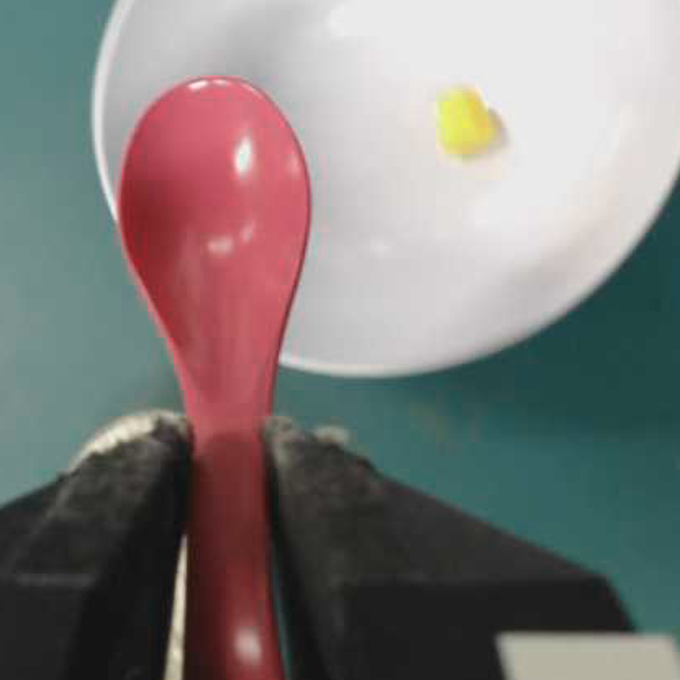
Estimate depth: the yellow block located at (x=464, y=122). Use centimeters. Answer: The range from the camera to the yellow block located at (x=464, y=122) is 30 centimeters.
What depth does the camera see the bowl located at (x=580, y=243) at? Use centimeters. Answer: The depth of the bowl located at (x=580, y=243) is 27 centimeters.
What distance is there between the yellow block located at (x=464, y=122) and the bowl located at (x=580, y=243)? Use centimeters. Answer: The bowl located at (x=580, y=243) lies at a distance from the yellow block located at (x=464, y=122) of about 5 centimeters.
